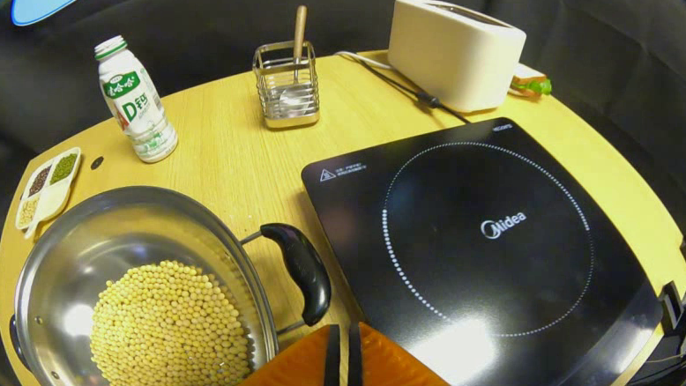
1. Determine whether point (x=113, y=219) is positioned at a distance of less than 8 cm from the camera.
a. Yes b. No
b
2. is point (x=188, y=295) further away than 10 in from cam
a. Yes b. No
b
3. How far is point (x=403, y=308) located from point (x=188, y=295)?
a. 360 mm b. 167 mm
b
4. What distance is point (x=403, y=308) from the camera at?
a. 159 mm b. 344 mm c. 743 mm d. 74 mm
a
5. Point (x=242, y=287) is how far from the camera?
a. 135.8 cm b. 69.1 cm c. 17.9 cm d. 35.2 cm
c
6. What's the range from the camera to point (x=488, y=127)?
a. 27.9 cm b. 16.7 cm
a
